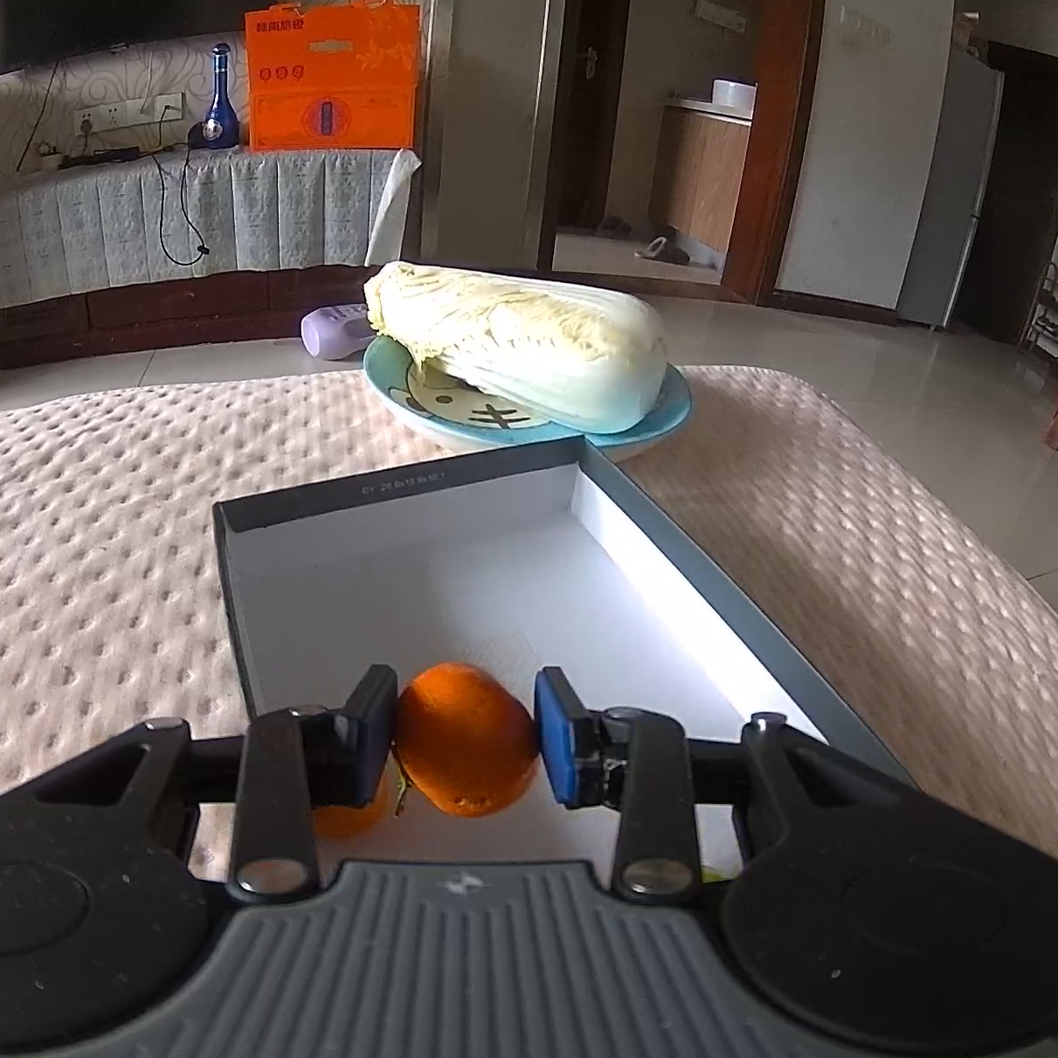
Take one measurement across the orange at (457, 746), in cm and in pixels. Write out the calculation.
Physical span ~ 2.9 cm
Edge pixels: (416, 788), (510, 694)
Span in the image = sqrt((510 - 416)**2 + (788 - 694)**2) = 133 px
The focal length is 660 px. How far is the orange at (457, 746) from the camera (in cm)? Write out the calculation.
Distance from the camera = focal length * physical span / span in the image = 660 * 2.9 / 133 = 14.4 cm
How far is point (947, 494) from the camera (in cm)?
144.1
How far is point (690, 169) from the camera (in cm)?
276.7
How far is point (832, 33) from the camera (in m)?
1.61
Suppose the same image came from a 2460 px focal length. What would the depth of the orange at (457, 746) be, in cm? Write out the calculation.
Distance from the camera = focal length * physical span / span in the image = 2460 * 2.9 / 133 = 53.6 cm
